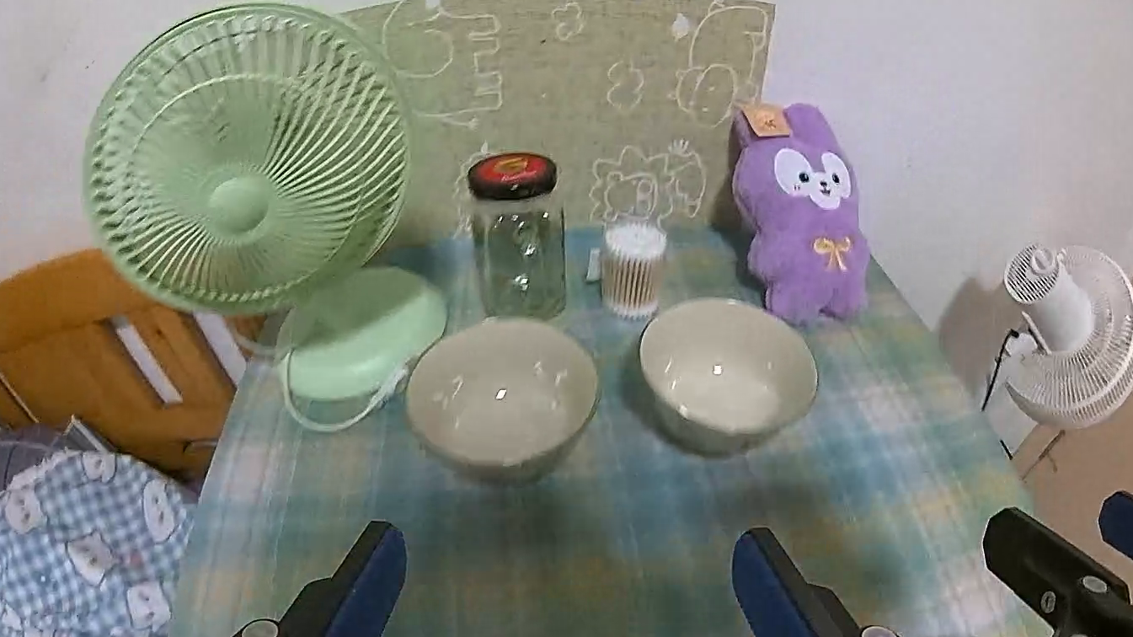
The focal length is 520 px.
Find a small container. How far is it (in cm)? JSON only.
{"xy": [515, 215], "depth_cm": 38.4}
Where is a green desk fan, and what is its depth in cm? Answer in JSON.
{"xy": [248, 151], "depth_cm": 21.6}
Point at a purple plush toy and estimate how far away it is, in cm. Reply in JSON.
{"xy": [796, 189], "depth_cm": 42.1}
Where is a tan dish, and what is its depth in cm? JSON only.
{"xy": [501, 398], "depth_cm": 37.0}
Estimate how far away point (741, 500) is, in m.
0.343
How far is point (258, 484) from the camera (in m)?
0.353
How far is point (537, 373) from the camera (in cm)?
36.7
